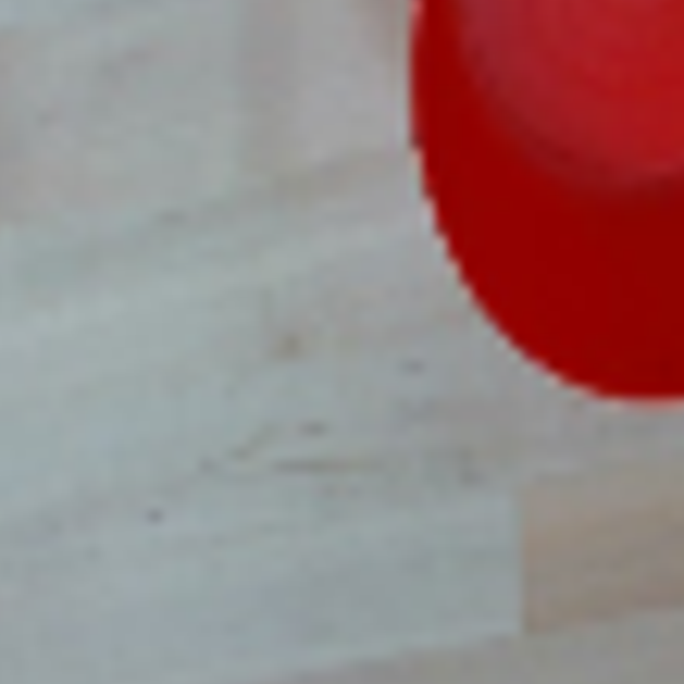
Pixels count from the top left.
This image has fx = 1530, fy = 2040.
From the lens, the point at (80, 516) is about 37 centimeters away.
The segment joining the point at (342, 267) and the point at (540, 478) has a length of 7 centimeters.
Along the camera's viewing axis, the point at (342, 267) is 36 centimeters out.
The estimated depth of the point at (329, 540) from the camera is 38 centimeters.
